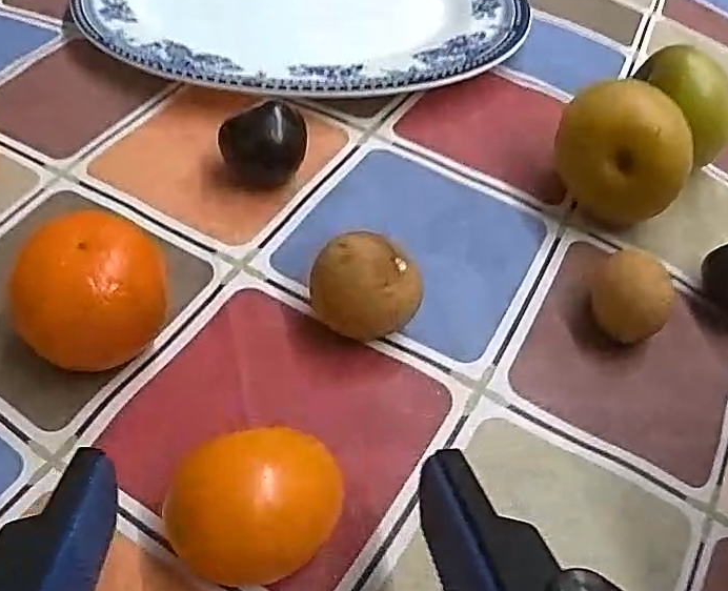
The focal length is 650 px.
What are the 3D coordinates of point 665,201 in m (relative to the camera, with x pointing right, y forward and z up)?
(0.100, 0.196, 0.030)

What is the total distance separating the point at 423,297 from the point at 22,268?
108 millimetres

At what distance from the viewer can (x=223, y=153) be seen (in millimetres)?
196

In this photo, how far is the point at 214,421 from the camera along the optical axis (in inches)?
6.02

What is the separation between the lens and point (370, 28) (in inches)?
10.76

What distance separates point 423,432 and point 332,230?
0.07m

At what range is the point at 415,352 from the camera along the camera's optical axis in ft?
0.57

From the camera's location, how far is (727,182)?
0.802 ft

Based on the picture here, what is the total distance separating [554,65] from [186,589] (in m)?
0.26

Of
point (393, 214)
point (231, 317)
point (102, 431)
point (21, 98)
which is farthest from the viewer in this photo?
point (21, 98)

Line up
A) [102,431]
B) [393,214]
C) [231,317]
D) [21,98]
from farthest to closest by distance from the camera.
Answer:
1. [21,98]
2. [393,214]
3. [231,317]
4. [102,431]

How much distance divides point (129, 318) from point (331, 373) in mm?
53

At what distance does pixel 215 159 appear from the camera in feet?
0.70

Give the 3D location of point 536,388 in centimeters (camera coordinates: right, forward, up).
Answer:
(4.7, 17.0, -2.5)

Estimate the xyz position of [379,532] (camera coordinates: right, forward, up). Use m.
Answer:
(0.005, 0.141, -0.054)

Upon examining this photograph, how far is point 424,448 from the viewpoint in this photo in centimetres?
15.6

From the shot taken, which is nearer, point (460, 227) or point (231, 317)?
point (231, 317)

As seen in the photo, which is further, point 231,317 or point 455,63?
point 455,63

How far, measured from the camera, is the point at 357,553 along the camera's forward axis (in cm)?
13.7

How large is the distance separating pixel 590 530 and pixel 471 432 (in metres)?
0.04

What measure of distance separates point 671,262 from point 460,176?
3.18 inches

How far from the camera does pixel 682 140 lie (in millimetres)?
188

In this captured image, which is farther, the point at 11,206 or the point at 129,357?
the point at 11,206
